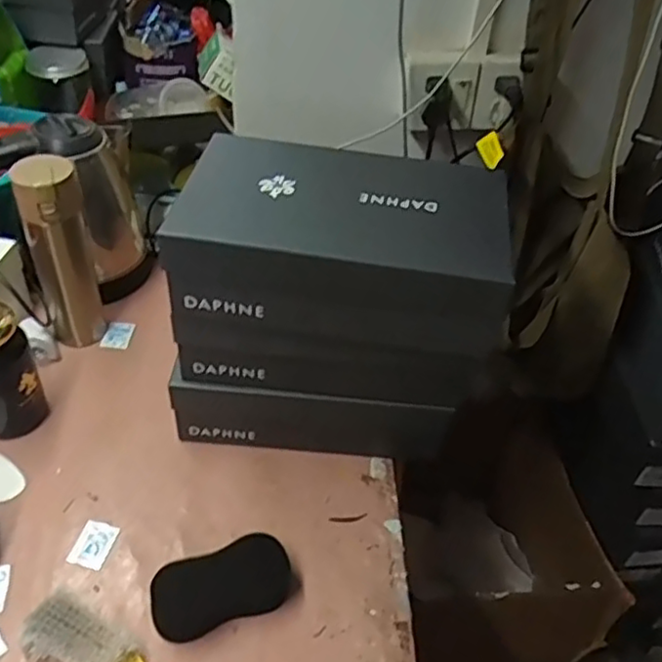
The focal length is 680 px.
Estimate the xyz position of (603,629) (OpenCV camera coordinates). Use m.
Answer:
(0.409, 0.447, 1.013)

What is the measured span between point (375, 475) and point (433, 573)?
2.206 feet

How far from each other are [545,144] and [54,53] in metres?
0.767

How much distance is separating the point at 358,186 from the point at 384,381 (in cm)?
19.1

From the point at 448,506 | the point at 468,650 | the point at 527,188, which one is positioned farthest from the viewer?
the point at 448,506

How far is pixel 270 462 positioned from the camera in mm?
753

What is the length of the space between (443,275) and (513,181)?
391 millimetres

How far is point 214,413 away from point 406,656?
0.308 m

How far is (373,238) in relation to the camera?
0.587 metres

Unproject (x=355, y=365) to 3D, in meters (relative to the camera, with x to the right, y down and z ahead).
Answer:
(0.024, 0.034, 0.660)

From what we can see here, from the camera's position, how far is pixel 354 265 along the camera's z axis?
557 mm

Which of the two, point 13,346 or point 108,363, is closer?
point 13,346

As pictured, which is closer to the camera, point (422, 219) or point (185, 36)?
point (422, 219)

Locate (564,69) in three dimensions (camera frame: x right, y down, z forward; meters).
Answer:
(0.290, -0.324, 0.838)

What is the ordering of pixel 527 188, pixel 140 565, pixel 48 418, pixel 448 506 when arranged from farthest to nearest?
1. pixel 448 506
2. pixel 527 188
3. pixel 48 418
4. pixel 140 565

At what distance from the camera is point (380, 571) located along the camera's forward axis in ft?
2.195

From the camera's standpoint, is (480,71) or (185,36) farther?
(185,36)

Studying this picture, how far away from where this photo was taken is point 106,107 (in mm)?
1108

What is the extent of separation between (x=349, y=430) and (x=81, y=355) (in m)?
0.360

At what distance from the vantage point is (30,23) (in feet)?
3.414

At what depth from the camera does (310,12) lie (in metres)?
0.776

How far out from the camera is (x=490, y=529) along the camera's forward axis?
132.6 cm

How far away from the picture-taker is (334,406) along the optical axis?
0.718 metres
